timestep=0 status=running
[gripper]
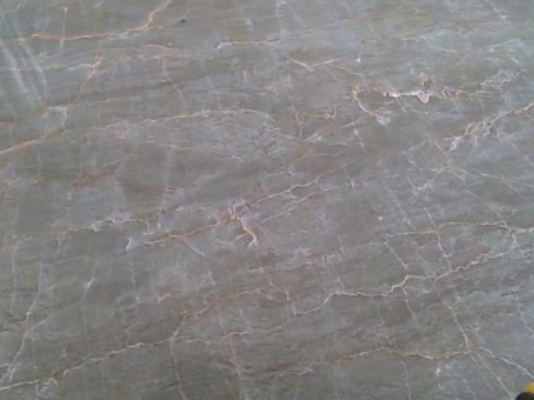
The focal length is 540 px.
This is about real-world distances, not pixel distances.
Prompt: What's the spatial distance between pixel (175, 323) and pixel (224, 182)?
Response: roughly 2.6 inches

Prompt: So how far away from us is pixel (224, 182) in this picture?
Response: roughly 9.0 inches

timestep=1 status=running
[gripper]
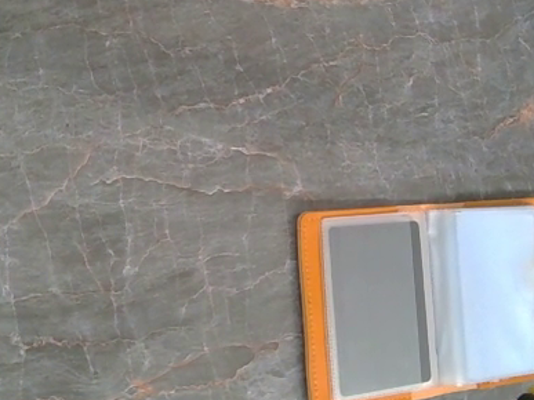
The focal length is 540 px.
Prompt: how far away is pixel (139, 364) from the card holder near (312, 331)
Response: roughly 3.4 inches

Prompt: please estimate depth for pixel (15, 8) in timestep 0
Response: roughly 13.1 inches

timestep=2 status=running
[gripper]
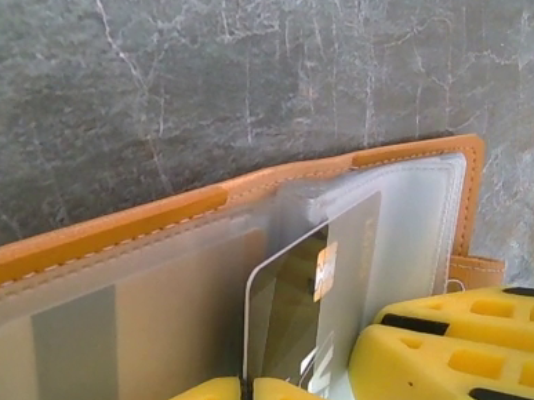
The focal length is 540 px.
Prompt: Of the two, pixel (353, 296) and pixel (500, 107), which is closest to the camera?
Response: pixel (353, 296)

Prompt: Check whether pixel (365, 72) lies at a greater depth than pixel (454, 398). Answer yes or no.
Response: yes

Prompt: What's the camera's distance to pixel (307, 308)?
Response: roughly 4.2 inches

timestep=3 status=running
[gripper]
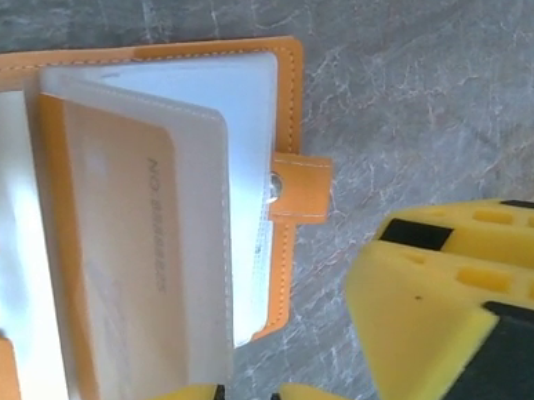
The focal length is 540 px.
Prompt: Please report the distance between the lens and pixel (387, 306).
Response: roughly 4.7 inches

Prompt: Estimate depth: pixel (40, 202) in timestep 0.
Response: roughly 8.9 inches

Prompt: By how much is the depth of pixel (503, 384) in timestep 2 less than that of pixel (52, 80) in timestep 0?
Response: 7.0 inches

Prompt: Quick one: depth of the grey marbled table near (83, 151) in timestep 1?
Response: roughly 9.9 inches

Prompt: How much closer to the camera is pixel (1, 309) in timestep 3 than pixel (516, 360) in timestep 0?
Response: 2.1 inches

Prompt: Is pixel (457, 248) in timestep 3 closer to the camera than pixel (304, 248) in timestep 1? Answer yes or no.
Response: yes

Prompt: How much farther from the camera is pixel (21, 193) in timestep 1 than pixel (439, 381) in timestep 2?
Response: 5.4 inches

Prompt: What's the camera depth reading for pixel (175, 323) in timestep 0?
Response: roughly 7.4 inches

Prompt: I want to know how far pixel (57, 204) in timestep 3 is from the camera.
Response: roughly 4.9 inches

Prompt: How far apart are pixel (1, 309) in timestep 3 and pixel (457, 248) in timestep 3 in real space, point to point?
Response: roughly 4.4 inches

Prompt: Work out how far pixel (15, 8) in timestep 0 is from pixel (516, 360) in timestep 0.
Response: roughly 13.1 inches

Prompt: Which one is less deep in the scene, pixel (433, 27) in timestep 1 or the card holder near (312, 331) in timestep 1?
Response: the card holder near (312, 331) in timestep 1

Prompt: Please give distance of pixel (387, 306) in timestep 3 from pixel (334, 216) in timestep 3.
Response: roughly 3.9 inches

